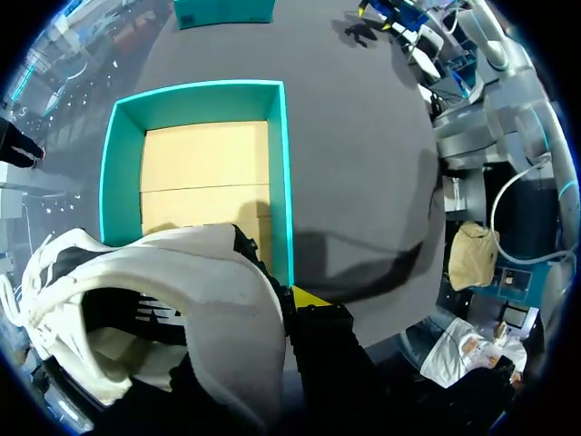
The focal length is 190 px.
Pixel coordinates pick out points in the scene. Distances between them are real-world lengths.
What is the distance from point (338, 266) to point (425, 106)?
69.5cm

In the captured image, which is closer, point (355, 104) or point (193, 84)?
point (193, 84)

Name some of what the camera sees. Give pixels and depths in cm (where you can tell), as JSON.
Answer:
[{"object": "shoe", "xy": [154, 300]}, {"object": "box", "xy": [280, 181], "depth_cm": 27.6}]

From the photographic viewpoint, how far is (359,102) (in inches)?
17.16

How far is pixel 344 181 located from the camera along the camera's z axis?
426 millimetres

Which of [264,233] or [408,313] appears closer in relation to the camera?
[264,233]

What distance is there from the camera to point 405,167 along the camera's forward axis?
468 mm

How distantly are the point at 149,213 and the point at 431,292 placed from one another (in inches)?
35.07

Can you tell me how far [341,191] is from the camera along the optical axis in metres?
0.42

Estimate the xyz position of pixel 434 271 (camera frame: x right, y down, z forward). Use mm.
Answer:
(535, 191, 510)

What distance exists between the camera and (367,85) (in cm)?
44.3

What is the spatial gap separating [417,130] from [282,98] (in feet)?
1.71

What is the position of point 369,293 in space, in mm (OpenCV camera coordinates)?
(226, 203, 448)

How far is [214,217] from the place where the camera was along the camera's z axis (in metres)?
0.36

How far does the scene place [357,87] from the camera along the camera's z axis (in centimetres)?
43.6

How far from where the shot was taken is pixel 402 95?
0.48m

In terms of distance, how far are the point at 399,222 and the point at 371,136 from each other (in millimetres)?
245
